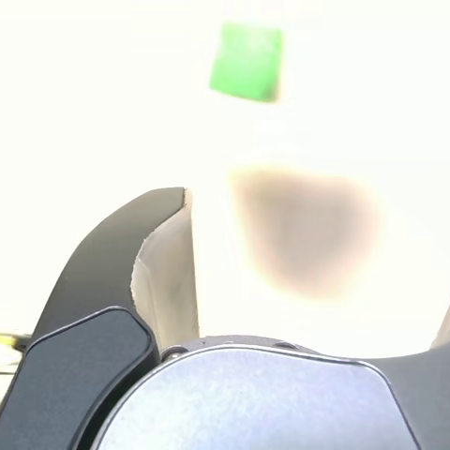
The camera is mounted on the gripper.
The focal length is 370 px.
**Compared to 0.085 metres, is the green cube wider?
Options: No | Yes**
No

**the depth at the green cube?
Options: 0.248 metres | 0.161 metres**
0.248 metres

